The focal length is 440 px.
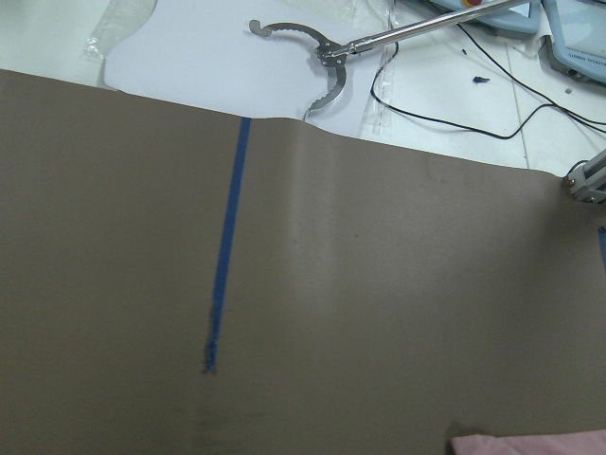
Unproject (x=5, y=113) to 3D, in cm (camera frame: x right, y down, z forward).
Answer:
(-27.8, -10.9, 40.8)

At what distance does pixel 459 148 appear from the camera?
0.636 metres

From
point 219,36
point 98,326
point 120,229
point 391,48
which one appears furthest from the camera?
point 391,48

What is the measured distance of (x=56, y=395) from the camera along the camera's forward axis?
320 millimetres

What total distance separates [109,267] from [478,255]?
343mm

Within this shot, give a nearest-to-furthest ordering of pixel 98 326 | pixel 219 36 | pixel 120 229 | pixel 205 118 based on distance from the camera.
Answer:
pixel 98 326 → pixel 120 229 → pixel 205 118 → pixel 219 36

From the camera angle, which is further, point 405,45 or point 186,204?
point 405,45

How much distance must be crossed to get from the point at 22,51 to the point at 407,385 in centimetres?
61.1

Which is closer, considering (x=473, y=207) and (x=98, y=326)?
(x=98, y=326)

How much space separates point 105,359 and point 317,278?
0.601 feet

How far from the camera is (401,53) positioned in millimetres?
697

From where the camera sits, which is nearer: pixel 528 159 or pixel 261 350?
pixel 261 350

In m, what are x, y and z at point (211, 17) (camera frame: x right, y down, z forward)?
(-0.135, -0.312, 0.646)

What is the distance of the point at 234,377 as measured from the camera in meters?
0.348

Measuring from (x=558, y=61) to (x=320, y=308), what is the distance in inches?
25.52

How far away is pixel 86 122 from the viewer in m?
0.420

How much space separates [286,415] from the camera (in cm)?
34.3

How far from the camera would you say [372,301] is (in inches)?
15.61

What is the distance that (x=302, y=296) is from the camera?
387 mm

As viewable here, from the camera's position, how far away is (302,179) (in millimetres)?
438

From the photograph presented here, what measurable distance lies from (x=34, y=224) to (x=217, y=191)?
6.11 inches

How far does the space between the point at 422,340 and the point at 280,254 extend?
147 mm

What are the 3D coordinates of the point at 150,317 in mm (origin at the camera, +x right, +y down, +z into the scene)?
(-124, 70, 355)
